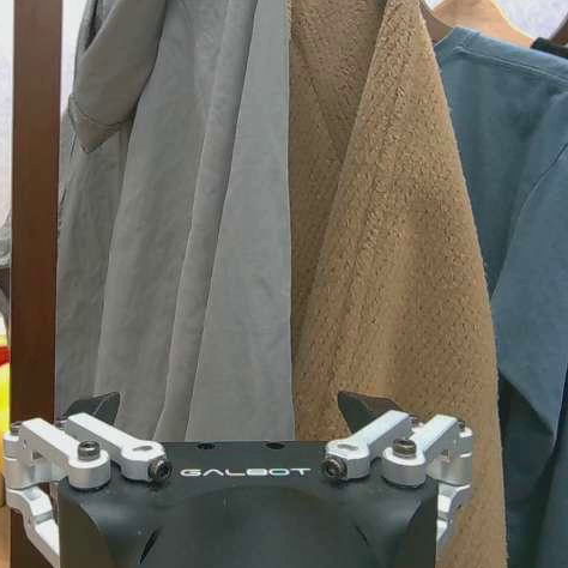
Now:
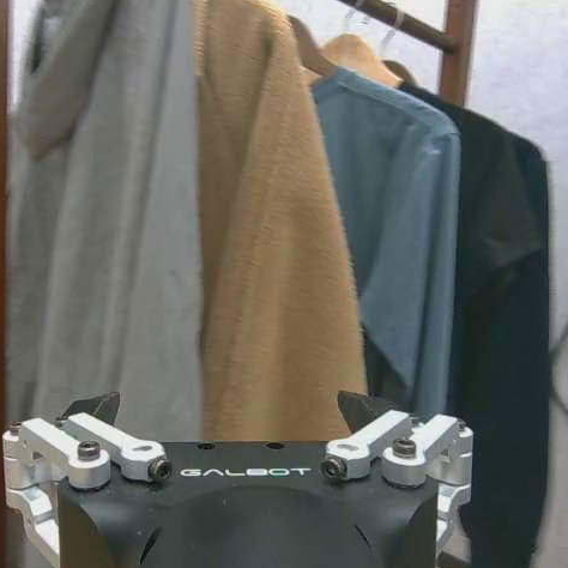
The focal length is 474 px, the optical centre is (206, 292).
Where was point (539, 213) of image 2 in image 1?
out of view
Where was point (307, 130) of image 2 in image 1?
[431, 98]
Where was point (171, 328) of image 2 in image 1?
[258, 360]
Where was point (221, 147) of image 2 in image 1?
[314, 125]
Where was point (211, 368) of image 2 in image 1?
[301, 405]
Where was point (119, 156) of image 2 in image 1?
[187, 140]
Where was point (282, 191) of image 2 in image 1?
[396, 178]
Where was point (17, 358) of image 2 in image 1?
[70, 373]
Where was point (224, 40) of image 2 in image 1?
out of view
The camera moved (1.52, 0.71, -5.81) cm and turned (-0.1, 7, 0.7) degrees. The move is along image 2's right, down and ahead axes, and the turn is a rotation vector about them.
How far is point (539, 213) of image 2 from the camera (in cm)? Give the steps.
Same point in image 1: out of view, so can't triangulate
Estimated depth ≈ 53.9 cm
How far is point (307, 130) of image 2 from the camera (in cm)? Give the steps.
Same point in image 1: (431, 98)
Lens distortion: small
Without the rotation = (431, 98) rotated by (0.1, -7, -0.7) degrees = (362, 104)
Shift in x = 362 - 307 = 55 px
Pixels from centre = 362 - 206 = 156 px
Depth = (focal length × move right - pixels from centre × move ahead) / shift = (474 × 1.52 - 156 × (-5.81)) / 55 = (720.48 - (-906.36)) / 55 = 1626.84 / 55 = 29.6 cm
